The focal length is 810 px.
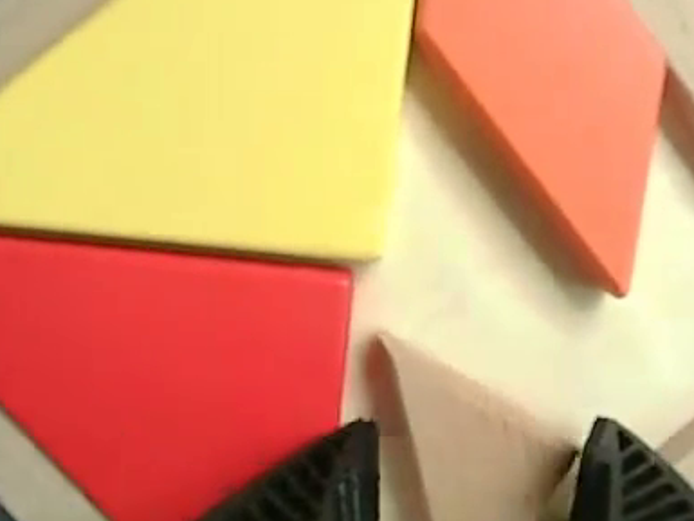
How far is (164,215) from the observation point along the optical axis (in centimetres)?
11.3

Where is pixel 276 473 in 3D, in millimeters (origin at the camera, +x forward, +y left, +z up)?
(107, 9, -28)

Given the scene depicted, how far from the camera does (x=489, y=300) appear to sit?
12.3 cm

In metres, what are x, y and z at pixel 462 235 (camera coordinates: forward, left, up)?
(0.122, -0.017, 0.004)

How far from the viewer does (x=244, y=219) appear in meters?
0.114

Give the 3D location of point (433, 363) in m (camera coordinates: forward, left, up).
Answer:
(0.122, -0.013, -0.016)

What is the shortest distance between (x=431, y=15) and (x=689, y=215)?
50 mm

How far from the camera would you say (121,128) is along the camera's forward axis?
0.112 m

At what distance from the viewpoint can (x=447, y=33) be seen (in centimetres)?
11.1

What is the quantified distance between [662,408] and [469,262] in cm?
3.9

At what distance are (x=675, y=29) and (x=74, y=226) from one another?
0.285 ft

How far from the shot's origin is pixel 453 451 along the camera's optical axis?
117 mm

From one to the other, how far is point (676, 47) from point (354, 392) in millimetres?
69

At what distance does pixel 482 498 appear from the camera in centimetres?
11.6

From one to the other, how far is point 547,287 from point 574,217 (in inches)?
0.55

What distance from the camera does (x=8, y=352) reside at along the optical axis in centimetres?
11.7

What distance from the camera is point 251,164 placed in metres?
0.113

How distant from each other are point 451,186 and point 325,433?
41 millimetres
